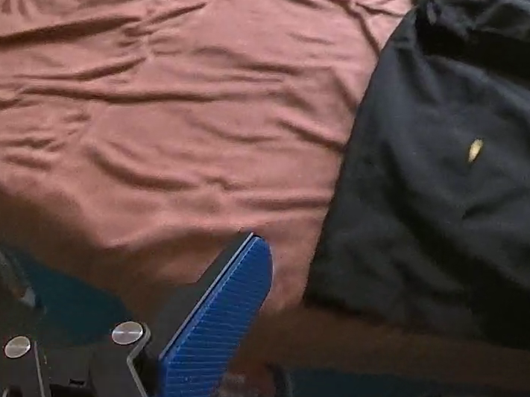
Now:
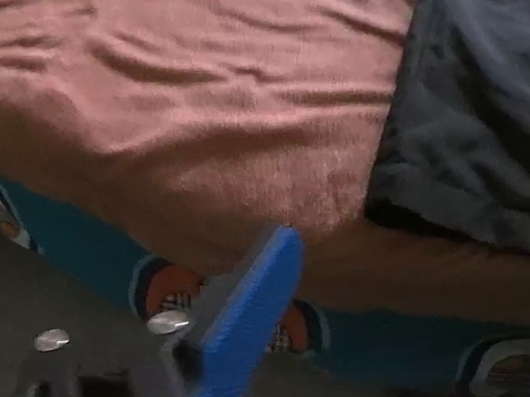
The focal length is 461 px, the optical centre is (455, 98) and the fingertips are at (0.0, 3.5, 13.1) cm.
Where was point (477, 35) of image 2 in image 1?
[404, 145]
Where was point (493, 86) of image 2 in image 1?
[413, 194]
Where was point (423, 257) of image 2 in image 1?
[357, 330]
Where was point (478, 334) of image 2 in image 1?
[420, 390]
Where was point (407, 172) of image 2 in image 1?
[334, 269]
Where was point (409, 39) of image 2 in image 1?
[347, 149]
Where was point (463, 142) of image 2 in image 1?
[384, 242]
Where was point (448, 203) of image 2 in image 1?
[368, 293]
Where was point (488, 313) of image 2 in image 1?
[422, 374]
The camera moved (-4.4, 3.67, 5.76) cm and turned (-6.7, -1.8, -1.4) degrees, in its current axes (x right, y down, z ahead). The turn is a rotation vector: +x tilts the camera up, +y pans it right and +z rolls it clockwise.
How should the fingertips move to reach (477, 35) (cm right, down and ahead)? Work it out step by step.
Match in image 1: (404, 145)
Lens distortion: small
Corrected for the turn = (404, 145) rotated by (6.7, 1.8, 1.4) degrees = (418, 90)
Disparity in x = 418 - 477 = -59 px
Pixels from centre = 418 - 455 = -37 px
Depth = (focal length · move right - pixels from centre · move ahead) / disparity = (461 · (-4.4) - (-37) · 5.76) / (-59) = (-2028.4 - (-213.12)) / (-59) = -1815.28 / (-59) = 30.8 cm
Right of the camera = (x - centre x) · depth / focal length = (477 - 455) · 30.8 / 461 = 1.5 cm
Down from the camera = (y - centre y) · depth / focal length = (35 - 98) · 30.8 / 461 = -4.2 cm
From the fingertips = (right, down, depth) - fingertips = (1.5, -4.2, 30.8) - (0.0, 3.5, 13.1) = (1.5, -7.7, 17.7) cm
If I closed now, would that point be between the fingertips? no
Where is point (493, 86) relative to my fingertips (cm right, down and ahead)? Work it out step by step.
Match in image 1: (413, 194)
Lens distortion: small
Corrected for the turn = (413, 194) rotated by (6.7, 1.8, 1.4) degrees = (427, 138)
Disparity in x = 427 - 493 = -66 px
Pixels from centre = 427 - 455 = -28 px
Depth = (focal length · move right - pixels from centre · move ahead) / disparity = (461 · (-4.4) - (-28) · 5.76) / (-66) = (-2028.4 - (-161.28)) / (-66) = -1867.12 / (-66) = 28.3 cm
Right of the camera = (x - centre x) · depth / focal length = (493 - 455) · 28.3 / 461 = 2.3 cm
Down from the camera = (y - centre y) · depth / focal length = (86 - 98) · 28.3 / 461 = -0.7 cm
From the fingertips = (right, down, depth) - fingertips = (2.3, -0.7, 28.3) - (0.0, 3.5, 13.1) = (2.3, -4.2, 15.2) cm
If I closed now, would that point be between the fingertips? no
